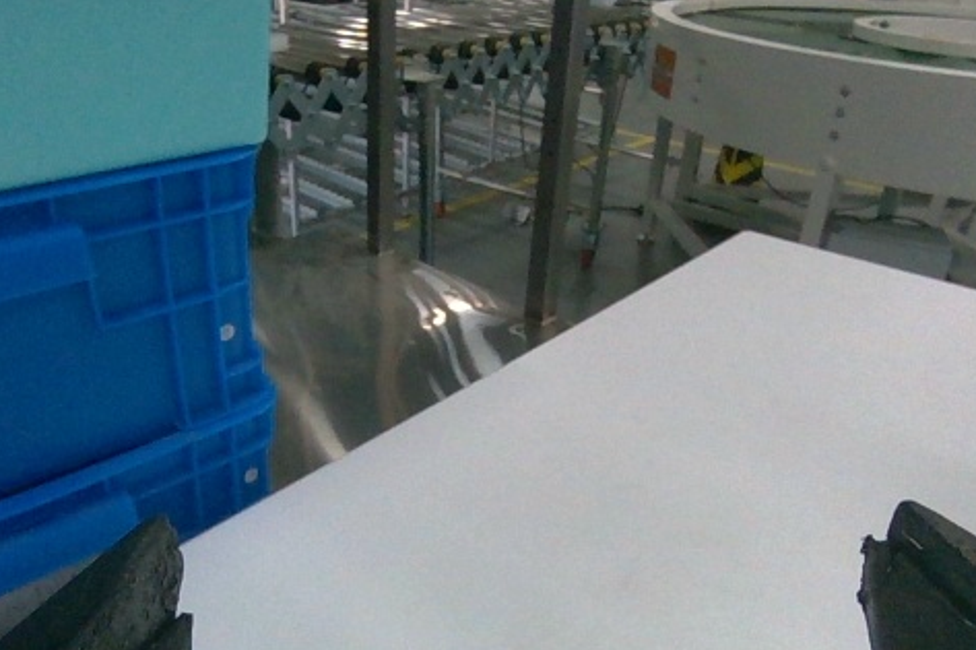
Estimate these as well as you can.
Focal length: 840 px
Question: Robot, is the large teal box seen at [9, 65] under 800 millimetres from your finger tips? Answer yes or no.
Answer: yes

